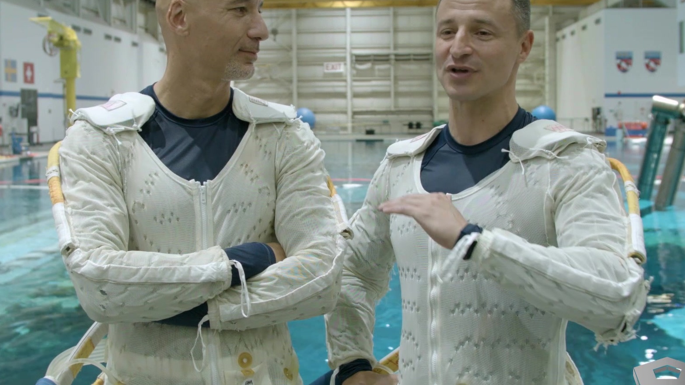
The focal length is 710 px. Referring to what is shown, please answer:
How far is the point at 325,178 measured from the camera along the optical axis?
2.12 meters

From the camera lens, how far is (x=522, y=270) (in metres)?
1.53

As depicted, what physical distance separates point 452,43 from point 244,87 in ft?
113

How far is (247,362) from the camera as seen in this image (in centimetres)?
190

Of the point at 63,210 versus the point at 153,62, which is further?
the point at 153,62

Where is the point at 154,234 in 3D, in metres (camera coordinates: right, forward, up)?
(-0.51, 1.92, -0.11)

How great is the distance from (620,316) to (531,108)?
118ft

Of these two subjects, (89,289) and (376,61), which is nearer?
(89,289)

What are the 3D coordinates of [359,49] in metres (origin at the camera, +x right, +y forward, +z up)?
(0.85, 36.02, 7.27)

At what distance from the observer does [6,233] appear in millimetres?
8747

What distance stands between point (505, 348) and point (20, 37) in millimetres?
23741

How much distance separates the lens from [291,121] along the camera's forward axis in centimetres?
209

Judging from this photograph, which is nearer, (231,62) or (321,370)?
(231,62)

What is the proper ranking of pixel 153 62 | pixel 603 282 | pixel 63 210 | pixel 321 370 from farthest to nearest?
pixel 153 62 → pixel 321 370 → pixel 63 210 → pixel 603 282

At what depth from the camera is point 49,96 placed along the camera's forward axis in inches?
953

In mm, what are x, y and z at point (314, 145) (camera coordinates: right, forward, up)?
(-83, 2110, 141)

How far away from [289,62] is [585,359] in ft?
107

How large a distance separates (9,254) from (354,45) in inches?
1171

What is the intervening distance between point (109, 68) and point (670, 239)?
25.5m

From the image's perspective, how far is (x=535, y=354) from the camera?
1818 mm

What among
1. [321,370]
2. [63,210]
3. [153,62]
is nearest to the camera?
[63,210]

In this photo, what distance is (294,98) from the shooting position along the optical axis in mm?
36258

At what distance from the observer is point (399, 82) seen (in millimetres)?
35948
